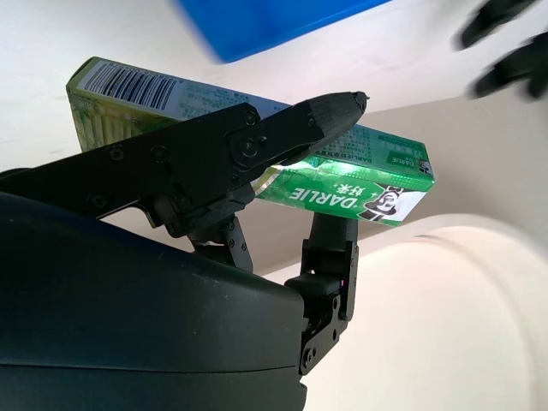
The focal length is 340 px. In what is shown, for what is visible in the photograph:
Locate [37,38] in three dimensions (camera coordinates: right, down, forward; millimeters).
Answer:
(-169, -117, 231)

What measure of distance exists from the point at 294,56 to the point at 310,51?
17 millimetres

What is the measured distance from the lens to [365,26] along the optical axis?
345 millimetres

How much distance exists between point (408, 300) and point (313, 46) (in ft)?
1.781

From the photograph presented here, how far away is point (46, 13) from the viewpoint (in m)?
0.215

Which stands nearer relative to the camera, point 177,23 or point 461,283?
point 177,23

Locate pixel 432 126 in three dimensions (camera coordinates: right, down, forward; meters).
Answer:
(0.317, -0.167, 0.699)

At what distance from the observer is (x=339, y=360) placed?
0.646 metres

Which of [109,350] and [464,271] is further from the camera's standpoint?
[464,271]

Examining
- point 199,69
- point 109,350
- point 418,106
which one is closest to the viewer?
point 109,350

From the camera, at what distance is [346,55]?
391mm

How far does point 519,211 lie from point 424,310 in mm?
338

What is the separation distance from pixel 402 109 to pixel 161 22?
538 mm

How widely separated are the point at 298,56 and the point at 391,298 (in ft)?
1.681

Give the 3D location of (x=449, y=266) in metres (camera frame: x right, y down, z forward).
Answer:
(0.360, 0.129, 0.715)

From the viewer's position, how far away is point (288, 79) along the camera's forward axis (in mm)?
404

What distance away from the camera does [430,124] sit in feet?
2.285

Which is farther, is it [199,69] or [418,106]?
[418,106]

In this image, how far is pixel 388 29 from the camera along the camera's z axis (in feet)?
1.187

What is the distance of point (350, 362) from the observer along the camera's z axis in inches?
25.70

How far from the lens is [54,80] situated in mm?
276

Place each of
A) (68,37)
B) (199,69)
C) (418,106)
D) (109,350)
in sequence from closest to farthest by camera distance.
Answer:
(109,350)
(68,37)
(199,69)
(418,106)

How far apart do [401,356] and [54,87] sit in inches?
28.44
